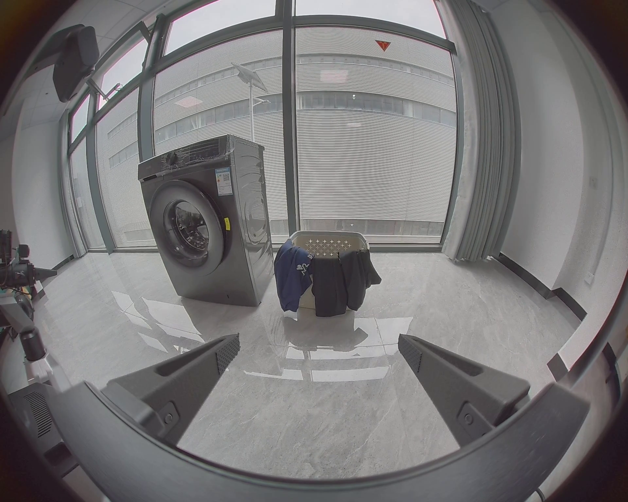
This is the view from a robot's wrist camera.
real distance the spot at x=425, y=120 to the spot at x=443, y=212 ... 34.4 inches
the spot at x=231, y=112 camera depth ... 41.7 inches
depth excess of the spot at x=443, y=212 over the spot at x=355, y=357 ... 30.8 inches
depth to the spot at x=399, y=272 ... 46.4 inches
spatial distance the spot at x=399, y=272 to the spot at x=183, y=177 ... 55.5 inches
lens-to-spot at x=425, y=120 distance ... 41.5 inches
true distance the spot at x=434, y=114 to the spot at x=355, y=357 ... 73.8 inches
